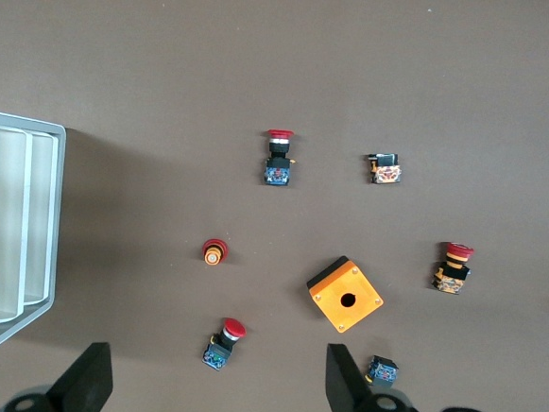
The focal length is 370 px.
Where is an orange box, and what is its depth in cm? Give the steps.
Position in the image: (342, 292)
Edges: (325, 269), (362, 319)
Span in pixels = sqrt((362 - 325)**2 + (319 - 269)**2) = 62 px
Real span ~ 8.9 cm
Depth = focal length * real span / span in pixels = 370 * 8.9 / 62 = 53.1 cm
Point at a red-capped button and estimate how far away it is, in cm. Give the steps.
Position in the image: (234, 328)
Edges: (226, 320), (242, 336)
Span in pixels = sqrt((242 - 226)**2 + (336 - 320)**2) = 23 px
Real span ~ 3.7 cm
Depth = focal length * real span / span in pixels = 370 * 3.7 / 23 = 59.5 cm
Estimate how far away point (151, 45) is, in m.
0.52
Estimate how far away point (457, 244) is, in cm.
56.5
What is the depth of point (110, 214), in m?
0.56
